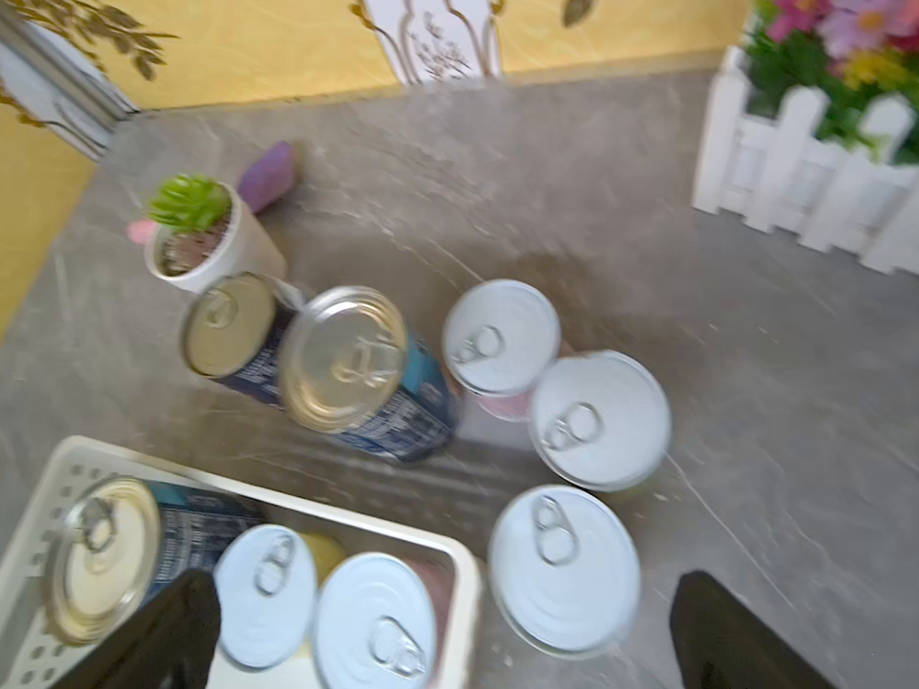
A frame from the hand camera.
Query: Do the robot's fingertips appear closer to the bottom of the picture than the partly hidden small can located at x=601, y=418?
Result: Yes.
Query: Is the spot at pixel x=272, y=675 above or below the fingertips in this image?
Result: In the image, the spot at pixel x=272, y=675 is below the fingertips.
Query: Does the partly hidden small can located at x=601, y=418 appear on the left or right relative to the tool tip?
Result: Going by the photo, right.
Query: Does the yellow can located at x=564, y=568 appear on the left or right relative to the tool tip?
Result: Going by the photo, right.
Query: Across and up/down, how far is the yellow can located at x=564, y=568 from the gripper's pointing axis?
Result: The in-plane displacement from the gripper axis to the yellow can located at x=564, y=568 amounts to 6.7 centimeters right and 13.5 centimeters down.
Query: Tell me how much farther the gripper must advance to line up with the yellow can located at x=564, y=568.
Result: 11.2 centimeters in the pointing direction.
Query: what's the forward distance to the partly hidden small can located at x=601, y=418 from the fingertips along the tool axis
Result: Around 16.3 centimeters forward.
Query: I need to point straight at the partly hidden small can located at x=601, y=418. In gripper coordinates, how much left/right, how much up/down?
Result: Move the gripper 9.3 centimeters right and 8.4 centimeters down.
